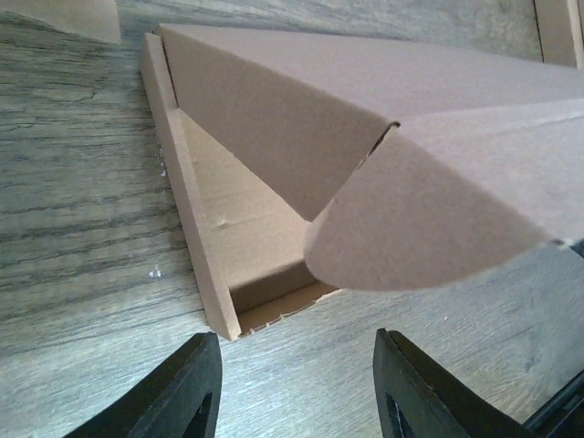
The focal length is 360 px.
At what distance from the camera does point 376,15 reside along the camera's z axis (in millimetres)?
263

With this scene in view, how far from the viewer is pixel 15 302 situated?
0.136 meters

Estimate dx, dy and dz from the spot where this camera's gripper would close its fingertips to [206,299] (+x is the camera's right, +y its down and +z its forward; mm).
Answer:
(-42, 1, 69)

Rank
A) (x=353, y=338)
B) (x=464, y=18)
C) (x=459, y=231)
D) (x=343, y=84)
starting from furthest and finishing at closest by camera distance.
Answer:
(x=464, y=18) > (x=353, y=338) > (x=343, y=84) > (x=459, y=231)

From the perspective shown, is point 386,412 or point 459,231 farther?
point 386,412

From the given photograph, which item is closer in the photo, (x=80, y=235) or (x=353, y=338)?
(x=80, y=235)

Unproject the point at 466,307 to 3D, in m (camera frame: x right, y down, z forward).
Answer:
(0.140, 0.070, 0.290)

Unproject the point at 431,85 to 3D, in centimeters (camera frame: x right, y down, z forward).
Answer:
(3.4, -3.4, 9.0)

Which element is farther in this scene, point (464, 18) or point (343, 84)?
point (464, 18)

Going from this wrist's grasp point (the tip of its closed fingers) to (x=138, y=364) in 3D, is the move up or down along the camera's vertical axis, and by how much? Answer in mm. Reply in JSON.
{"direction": "down", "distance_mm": 29}

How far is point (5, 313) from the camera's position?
13.4 centimetres

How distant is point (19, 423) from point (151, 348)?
0.168 feet

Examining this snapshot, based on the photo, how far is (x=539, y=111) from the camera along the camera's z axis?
79 millimetres

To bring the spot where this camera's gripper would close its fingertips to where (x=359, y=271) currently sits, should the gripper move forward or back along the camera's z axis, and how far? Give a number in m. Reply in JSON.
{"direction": "back", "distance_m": 0.042}

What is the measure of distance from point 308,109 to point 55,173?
4.93 inches

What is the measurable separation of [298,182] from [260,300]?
0.121m

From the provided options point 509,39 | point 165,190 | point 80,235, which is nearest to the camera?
point 80,235

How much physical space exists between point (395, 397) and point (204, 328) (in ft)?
0.392

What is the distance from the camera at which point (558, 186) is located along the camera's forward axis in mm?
51

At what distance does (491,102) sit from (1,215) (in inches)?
6.66

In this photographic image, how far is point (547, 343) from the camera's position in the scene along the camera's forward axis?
1.175 feet

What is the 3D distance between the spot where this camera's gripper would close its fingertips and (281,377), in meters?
0.112

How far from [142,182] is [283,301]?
0.089 meters

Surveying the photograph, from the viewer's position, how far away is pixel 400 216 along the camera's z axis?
5.1 centimetres

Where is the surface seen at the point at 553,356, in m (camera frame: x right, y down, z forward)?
(0.265, 0.138, 0.363)

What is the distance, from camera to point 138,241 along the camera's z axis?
0.162 metres

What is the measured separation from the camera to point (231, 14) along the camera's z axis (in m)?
0.198
